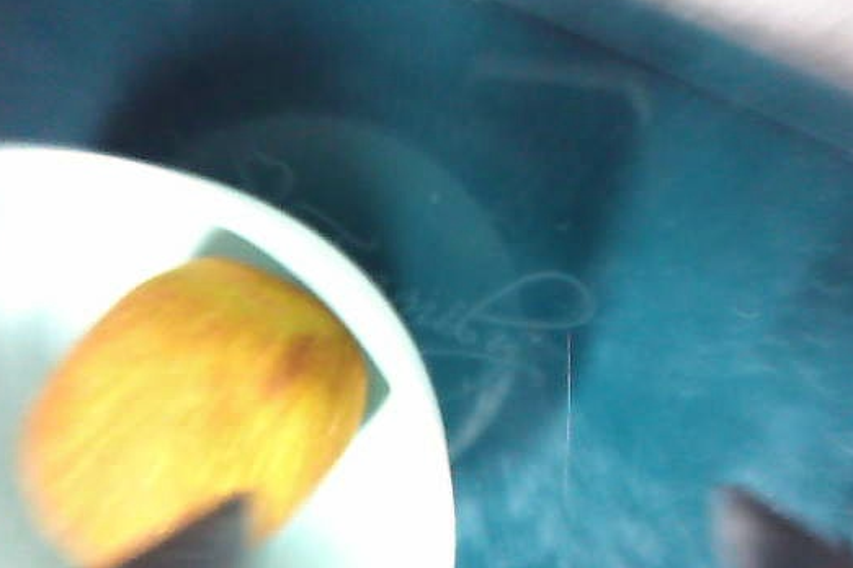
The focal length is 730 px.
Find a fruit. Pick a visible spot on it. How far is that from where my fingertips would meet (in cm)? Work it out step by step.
Where the fingertips would meet: at (494, 509), depth ≈ 12.3 cm
Fruit: at (216, 387), depth ≈ 12.2 cm
Ahead = object depth − fingertip depth = 12.2 − 12.3 = -0.1 cm
Right of the fingertips ≈ -4.6 cm
Down from the fingertips ≈ -2.1 cm
Straight-line distance = √(ahead² + right² + down²) = √((-0.1)² + (-4.6)² + (-2.1)²) = 5.1 cm
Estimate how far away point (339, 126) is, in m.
0.150
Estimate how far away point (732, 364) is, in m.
0.160
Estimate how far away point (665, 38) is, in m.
0.137
